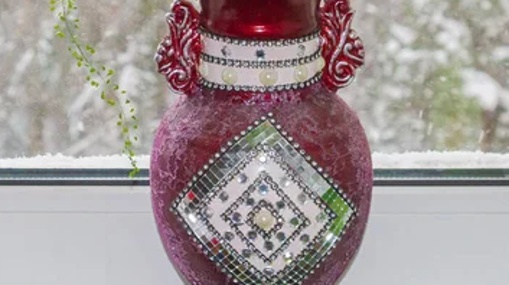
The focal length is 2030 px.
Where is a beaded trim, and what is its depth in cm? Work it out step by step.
Position in the image: (260, 62)
Endpoints: (199, 62), (323, 62)
Size in pixels = 323 - 199 = 124 px
Physical size: about 9.1 cm
Depth = focal length * physical size / size in pixels = 2030 * 9.1 / 124 = 149.0 cm
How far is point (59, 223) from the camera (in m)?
1.739
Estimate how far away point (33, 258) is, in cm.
173.7
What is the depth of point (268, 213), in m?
1.465
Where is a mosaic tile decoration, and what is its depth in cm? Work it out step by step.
Position in the image: (264, 212)
Endpoints: (227, 144), (303, 281)
Size in pixels = sqrt((303 - 227)^2 + (281 - 144)^2) = 157 px
Physical size: about 11.4 cm
Depth = focal length * physical size / size in pixels = 2030 * 11.4 / 157 = 147.4 cm
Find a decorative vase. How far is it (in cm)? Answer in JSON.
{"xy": [260, 177], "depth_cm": 146.6}
